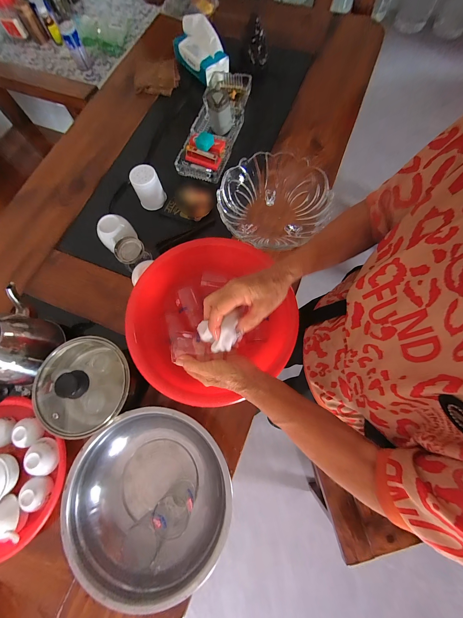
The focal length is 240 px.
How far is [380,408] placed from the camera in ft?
0.882

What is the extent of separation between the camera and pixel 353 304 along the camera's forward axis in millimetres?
319

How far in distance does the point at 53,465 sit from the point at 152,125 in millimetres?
876

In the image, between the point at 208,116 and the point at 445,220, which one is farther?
the point at 208,116

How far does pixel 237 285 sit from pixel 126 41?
1.422 meters

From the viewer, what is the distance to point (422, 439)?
22.9 cm

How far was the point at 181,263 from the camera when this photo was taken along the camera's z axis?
470mm

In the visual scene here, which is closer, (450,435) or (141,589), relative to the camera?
(450,435)

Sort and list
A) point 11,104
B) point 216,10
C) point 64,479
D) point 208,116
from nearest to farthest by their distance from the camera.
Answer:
point 64,479
point 208,116
point 216,10
point 11,104

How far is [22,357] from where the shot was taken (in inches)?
16.74

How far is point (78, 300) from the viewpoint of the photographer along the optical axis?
20.75 inches

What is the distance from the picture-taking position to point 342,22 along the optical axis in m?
0.749

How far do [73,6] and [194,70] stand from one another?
1014 millimetres

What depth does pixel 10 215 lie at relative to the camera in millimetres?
582

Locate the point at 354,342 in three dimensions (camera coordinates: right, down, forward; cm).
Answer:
(16.7, 4.5, 32.3)

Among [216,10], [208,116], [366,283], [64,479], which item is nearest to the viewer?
[366,283]

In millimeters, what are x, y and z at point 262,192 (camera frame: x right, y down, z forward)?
(76, -284, 581)

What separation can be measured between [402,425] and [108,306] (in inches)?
21.52

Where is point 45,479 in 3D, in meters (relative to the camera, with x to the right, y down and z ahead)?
(-0.338, 0.310, 0.434)

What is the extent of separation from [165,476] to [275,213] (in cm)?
60.1

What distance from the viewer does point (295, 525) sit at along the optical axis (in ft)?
3.235

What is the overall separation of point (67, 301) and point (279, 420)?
505 millimetres

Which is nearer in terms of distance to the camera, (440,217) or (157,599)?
(440,217)
